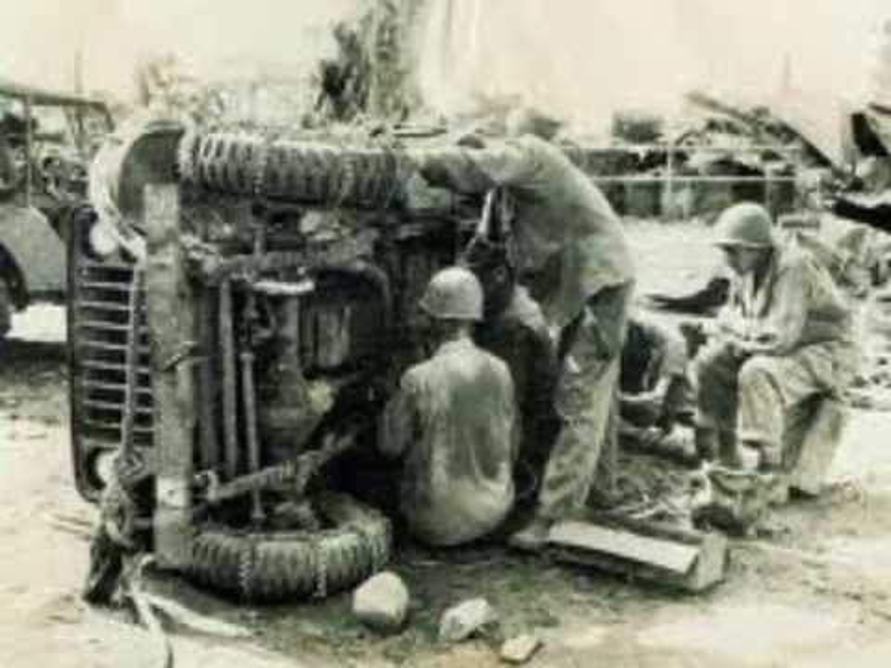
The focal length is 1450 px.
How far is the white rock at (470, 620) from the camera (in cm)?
610.5
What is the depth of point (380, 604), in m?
6.12
